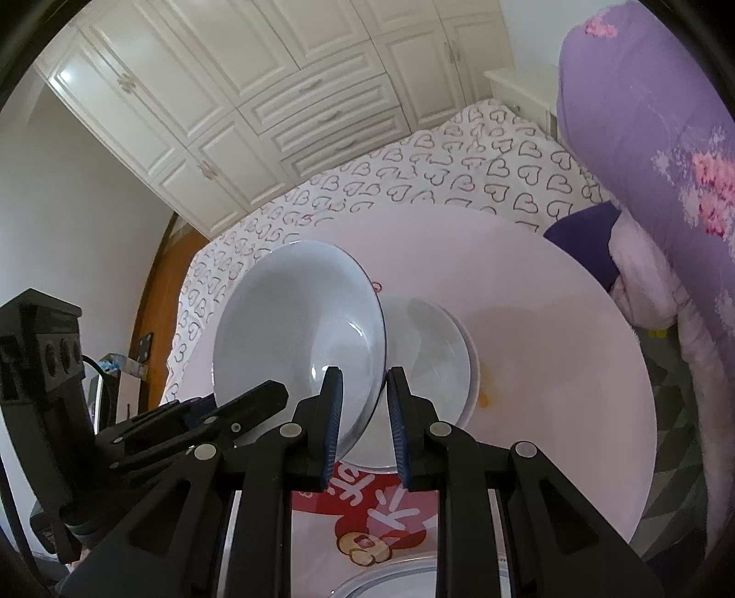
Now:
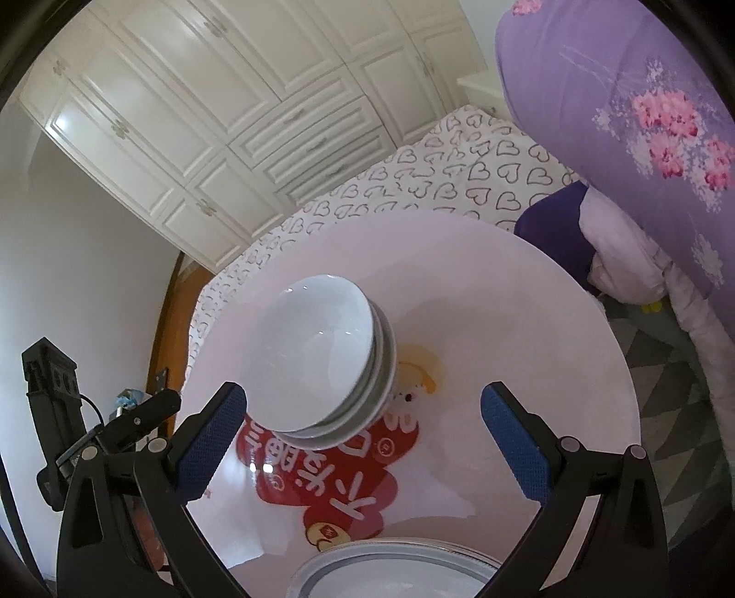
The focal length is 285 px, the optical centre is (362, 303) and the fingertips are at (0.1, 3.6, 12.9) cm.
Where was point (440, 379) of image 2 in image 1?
[493, 396]
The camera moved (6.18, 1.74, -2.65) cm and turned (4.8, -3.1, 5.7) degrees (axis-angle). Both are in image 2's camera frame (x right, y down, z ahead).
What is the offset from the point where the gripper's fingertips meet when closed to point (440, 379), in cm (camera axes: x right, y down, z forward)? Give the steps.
In image 1: (493, 396)
Lens distortion: too large to triangulate
Estimated depth ≈ 21.8 cm
Right of the camera ≈ 6.3 cm
Down from the camera ≈ 6.2 cm
Offset = (right, down, depth) − fingertips = (6.3, 6.2, 21.8) − (0.1, 3.6, 12.9) = (6.2, 2.6, 8.9) cm
Between the fingers? no
